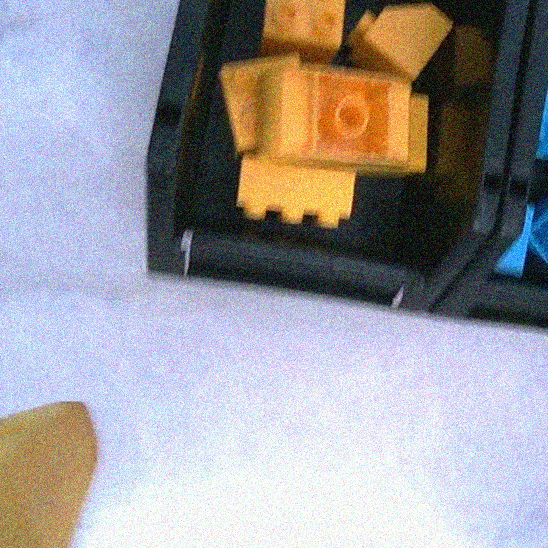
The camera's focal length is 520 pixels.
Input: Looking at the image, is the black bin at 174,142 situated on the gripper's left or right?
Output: Left
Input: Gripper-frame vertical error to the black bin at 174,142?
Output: 3 cm up
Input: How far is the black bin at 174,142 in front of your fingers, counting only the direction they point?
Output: Approx. 9 cm
